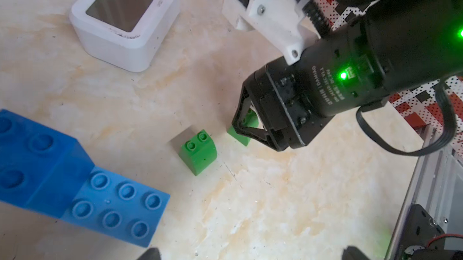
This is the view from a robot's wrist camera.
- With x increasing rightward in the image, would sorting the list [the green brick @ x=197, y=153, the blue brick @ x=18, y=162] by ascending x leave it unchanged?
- No.
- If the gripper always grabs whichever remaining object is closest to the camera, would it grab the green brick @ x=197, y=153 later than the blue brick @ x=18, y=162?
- Yes.
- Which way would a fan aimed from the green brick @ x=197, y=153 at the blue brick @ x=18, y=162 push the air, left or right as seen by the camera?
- Left.
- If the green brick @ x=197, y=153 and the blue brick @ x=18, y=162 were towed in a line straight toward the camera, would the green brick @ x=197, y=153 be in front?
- No.
